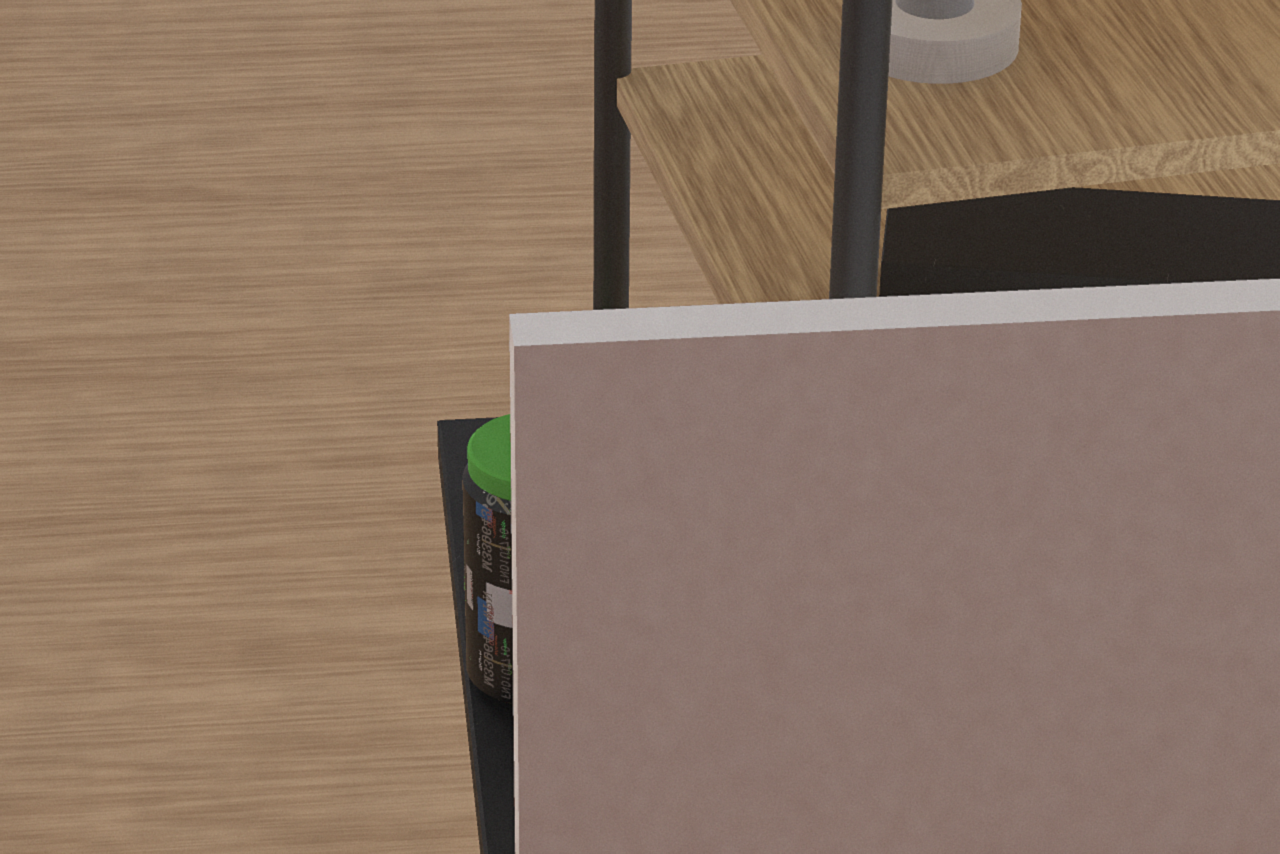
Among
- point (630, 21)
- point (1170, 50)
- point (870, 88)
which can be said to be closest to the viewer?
point (870, 88)

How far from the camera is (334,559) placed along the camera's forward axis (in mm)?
3184

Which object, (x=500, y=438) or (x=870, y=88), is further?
(x=500, y=438)

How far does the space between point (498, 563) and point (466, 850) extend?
106.7 centimetres

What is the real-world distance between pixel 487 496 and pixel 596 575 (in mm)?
598

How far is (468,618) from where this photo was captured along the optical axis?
1862 millimetres

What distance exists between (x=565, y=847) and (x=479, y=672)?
595 mm

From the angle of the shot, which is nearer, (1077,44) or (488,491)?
(1077,44)

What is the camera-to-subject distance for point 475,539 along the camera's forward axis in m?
1.82

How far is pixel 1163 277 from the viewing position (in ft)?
5.00

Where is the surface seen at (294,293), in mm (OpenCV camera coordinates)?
(-343, -133, 3568)

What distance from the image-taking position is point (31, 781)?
291.7cm

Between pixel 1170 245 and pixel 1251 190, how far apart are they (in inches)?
5.89

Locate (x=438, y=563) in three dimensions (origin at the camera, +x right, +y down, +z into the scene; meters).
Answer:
(-0.178, 0.121, 3.181)

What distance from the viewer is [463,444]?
2.08 metres

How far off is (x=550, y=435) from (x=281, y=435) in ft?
7.19

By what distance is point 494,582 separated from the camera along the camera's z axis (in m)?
1.83

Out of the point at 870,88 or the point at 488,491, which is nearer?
the point at 870,88

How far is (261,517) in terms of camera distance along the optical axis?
3238mm

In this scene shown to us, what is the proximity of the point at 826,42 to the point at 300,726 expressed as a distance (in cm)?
161.1

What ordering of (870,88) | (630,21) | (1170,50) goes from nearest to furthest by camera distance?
1. (870,88)
2. (1170,50)
3. (630,21)

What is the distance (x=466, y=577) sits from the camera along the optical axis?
1.85m

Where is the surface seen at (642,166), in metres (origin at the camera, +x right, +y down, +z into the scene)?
(0.003, -0.275, 3.794)
